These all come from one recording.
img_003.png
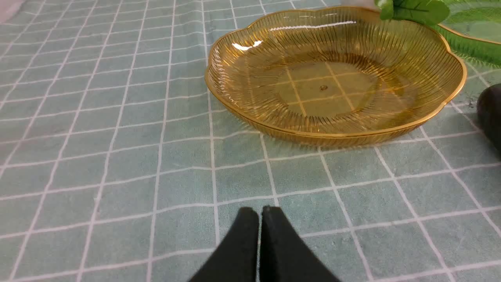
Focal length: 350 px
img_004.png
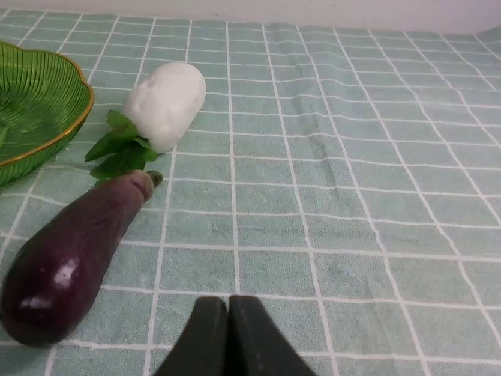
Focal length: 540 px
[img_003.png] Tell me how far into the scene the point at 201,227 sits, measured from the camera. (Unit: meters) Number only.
0.263
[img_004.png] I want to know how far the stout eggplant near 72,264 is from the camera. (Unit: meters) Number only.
0.268
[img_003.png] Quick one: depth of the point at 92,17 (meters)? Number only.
0.586
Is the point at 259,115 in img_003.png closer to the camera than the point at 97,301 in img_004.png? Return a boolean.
false
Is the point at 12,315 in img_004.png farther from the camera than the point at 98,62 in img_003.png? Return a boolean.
false
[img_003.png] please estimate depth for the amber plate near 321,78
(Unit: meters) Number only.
0.398
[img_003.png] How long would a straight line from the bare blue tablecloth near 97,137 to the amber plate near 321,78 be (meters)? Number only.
0.245
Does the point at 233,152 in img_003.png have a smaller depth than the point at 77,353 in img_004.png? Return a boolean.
false
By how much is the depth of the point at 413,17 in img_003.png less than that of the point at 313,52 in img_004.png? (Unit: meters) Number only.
0.258
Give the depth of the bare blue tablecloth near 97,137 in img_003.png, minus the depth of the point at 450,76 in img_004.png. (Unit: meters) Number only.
-0.277
